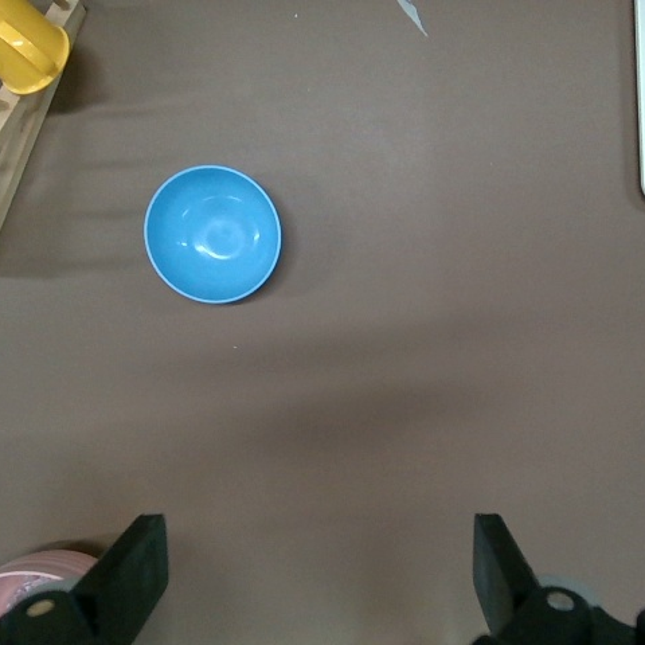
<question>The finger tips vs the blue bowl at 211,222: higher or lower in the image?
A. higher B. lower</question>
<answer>B. lower</answer>
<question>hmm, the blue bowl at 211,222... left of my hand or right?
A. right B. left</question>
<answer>B. left</answer>
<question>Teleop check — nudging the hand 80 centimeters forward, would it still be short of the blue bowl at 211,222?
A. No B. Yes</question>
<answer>A. No</answer>
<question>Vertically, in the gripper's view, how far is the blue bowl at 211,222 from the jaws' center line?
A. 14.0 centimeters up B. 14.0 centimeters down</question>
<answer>A. 14.0 centimeters up</answer>
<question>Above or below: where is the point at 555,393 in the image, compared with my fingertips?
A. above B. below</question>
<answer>A. above</answer>
